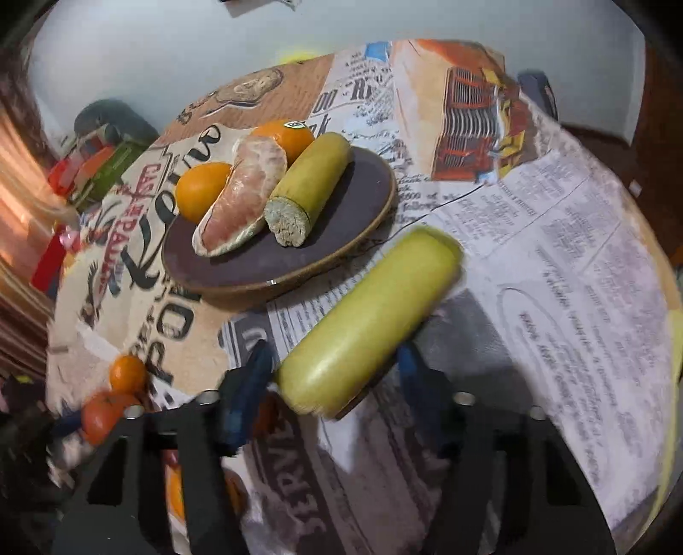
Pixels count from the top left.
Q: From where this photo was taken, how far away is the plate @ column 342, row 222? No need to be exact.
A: 0.17m.
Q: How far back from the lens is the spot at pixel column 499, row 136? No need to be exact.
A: 0.19m.
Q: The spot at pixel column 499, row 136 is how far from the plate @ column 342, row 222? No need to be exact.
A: 0.18m.
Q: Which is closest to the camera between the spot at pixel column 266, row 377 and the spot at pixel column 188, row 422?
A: The spot at pixel column 188, row 422.
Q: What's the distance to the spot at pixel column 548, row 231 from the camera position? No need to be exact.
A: 0.13m.
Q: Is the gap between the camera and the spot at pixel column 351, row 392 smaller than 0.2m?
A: Yes.
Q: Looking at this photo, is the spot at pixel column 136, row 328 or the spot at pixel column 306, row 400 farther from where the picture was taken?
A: The spot at pixel column 136, row 328.
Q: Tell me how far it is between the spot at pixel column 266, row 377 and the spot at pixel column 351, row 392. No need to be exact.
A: 0.04m.
